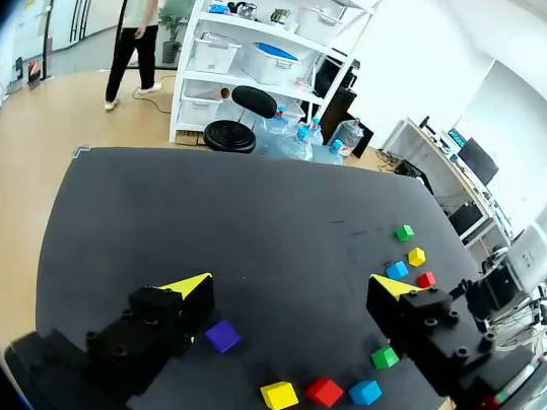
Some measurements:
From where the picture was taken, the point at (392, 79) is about 74.4 inches away.
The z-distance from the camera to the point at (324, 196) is 18.1 inches.
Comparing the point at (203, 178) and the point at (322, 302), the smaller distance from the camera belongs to the point at (322, 302).
